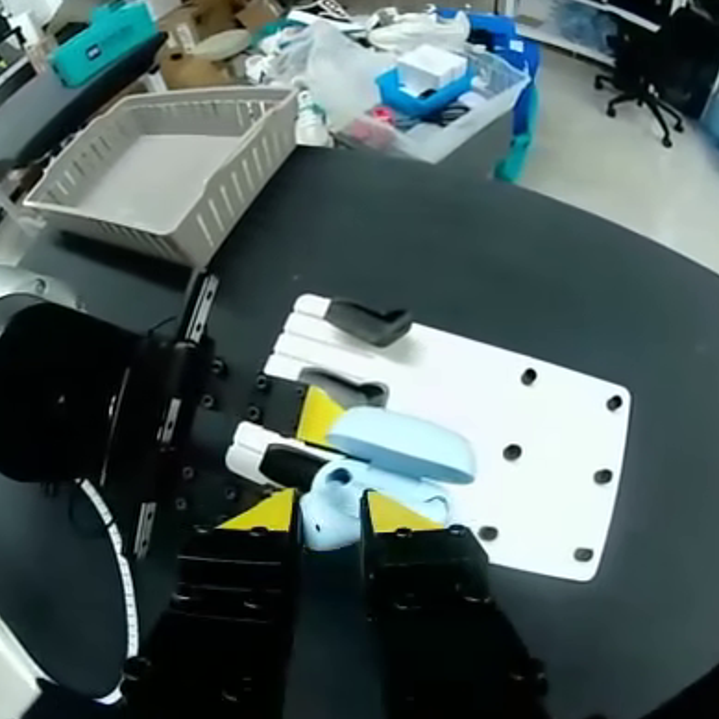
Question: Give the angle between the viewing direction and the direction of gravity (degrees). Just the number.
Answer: 23

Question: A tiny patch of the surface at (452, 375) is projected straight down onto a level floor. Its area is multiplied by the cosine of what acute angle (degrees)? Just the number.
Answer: 1

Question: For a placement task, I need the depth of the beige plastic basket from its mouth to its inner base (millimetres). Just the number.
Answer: 78

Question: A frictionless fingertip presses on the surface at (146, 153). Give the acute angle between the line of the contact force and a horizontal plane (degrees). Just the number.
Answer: 87

